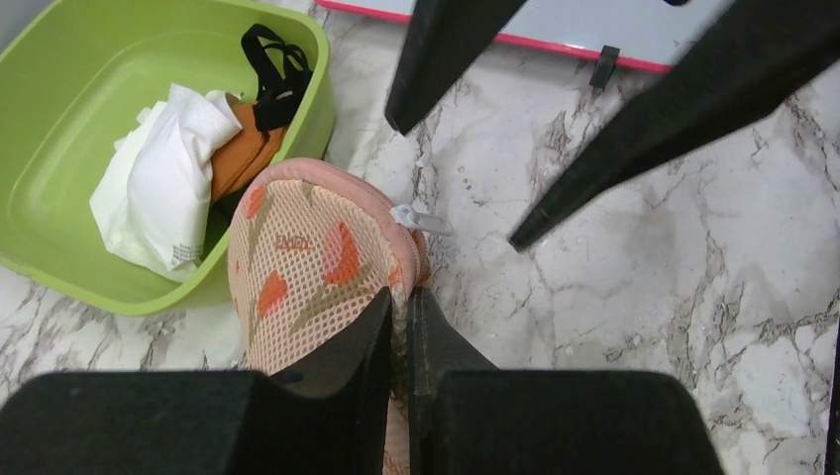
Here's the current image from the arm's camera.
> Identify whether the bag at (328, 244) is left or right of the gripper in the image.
Hmm, left.
